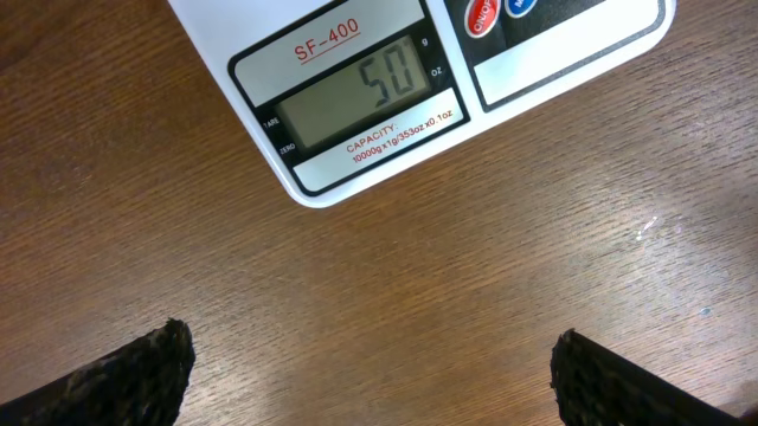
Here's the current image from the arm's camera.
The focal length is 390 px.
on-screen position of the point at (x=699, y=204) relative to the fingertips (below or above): above
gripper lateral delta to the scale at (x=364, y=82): 0.2in left
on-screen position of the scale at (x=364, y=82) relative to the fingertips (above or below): above
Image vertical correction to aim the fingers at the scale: up
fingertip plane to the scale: 2.7in
